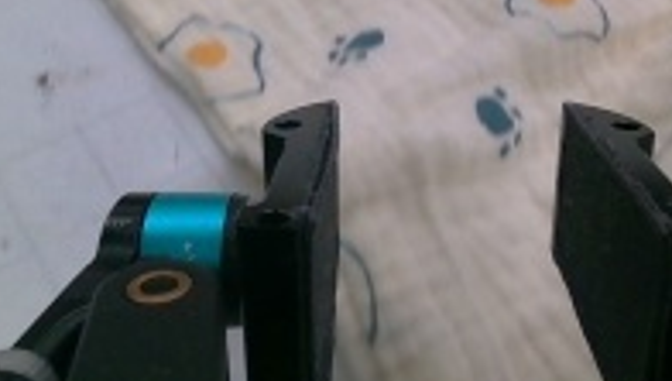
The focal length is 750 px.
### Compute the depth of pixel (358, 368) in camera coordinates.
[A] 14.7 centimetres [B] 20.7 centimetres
A

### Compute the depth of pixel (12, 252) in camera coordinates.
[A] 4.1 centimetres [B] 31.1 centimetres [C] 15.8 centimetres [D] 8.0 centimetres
C

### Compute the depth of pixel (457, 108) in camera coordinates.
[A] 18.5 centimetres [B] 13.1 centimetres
A

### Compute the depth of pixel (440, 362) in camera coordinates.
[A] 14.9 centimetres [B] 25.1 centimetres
A

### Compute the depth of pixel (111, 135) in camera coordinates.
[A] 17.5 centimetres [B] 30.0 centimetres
A

